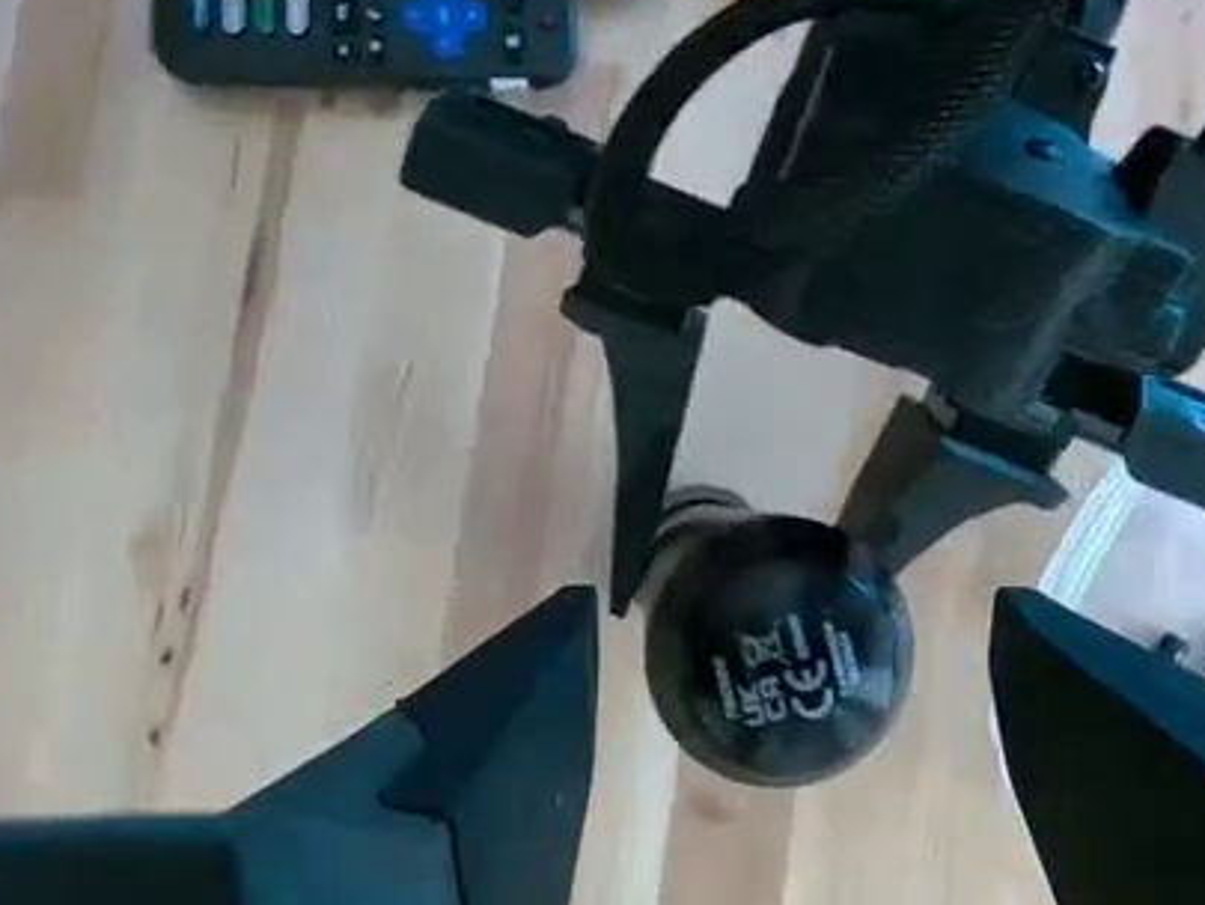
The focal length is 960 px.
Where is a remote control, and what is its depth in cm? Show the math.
Position in the image: (272, 22)
Endpoints: (152, 20), (575, 31)
Span in pixels = sqrt((575 - 152)^2 + (31 - 20)^2) = 423 px
True span ≈ 14.9 cm
Depth = focal length * true span / span in pixels = 960 * 14.9 / 423 = 33.8 cm
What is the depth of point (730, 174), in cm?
35.0
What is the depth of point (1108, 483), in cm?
35.5
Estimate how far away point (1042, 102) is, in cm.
17.0
